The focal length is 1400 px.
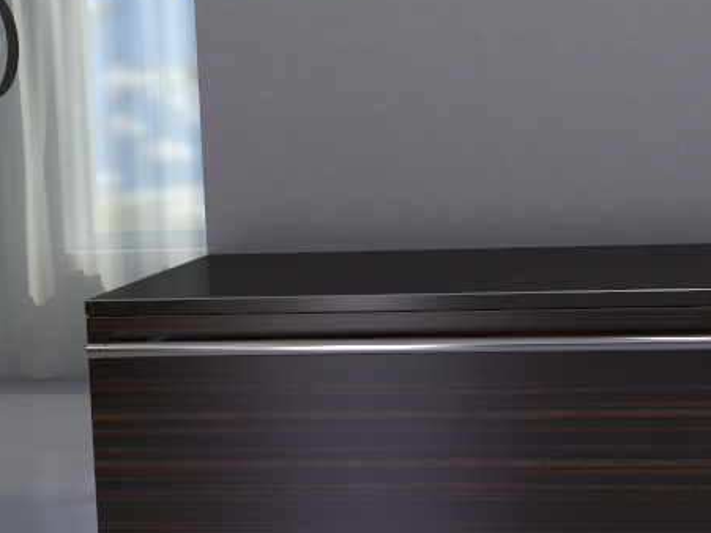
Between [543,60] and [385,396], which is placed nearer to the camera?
[385,396]

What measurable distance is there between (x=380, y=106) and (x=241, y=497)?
70cm

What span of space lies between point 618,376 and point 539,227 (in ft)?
1.69

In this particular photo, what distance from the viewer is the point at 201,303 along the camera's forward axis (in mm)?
1903

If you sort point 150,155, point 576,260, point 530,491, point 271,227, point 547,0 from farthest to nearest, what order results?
point 150,155 > point 271,227 > point 547,0 > point 576,260 > point 530,491

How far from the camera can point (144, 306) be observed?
6.31ft

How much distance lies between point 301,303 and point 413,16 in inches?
24.3

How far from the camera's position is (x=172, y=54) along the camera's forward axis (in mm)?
5472

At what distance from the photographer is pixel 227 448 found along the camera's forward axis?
1922 mm

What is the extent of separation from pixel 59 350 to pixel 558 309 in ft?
13.8

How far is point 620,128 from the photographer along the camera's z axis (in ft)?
7.21

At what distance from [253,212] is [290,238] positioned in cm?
8

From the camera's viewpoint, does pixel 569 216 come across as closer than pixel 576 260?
No

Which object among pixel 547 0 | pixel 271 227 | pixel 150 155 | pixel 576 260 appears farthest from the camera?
pixel 150 155

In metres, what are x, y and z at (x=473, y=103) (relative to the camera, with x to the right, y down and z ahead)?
(0.19, -0.26, 2.25)

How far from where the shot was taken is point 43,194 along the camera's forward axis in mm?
5642

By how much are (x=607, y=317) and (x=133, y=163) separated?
401 centimetres

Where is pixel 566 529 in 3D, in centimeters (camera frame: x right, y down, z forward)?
(27, 34, 182)

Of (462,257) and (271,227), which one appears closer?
(462,257)

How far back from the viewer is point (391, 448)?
6.13 ft

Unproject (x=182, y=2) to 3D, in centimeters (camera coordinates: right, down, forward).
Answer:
(-66, -101, 539)

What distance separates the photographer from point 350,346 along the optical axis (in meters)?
1.81

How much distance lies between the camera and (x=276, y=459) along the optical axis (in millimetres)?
1907
